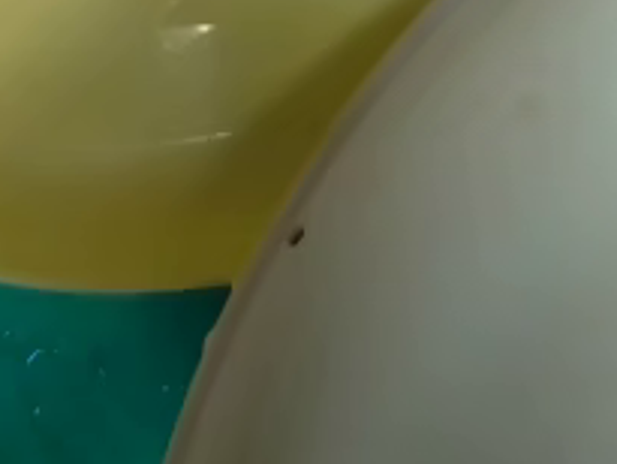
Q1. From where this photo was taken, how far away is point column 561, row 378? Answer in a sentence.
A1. The camera is 0.127 m from point column 561, row 378.

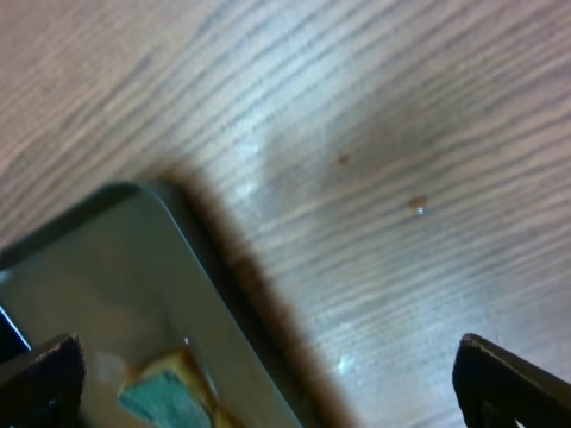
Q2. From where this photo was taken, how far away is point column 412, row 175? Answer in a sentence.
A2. The camera is 0.214 m from point column 412, row 175.

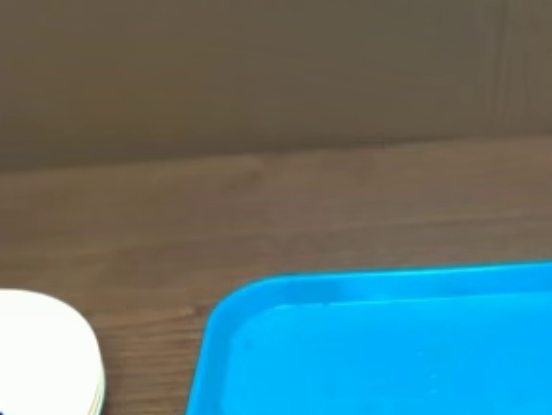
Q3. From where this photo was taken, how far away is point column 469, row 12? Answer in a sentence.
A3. The camera is 0.551 m from point column 469, row 12.

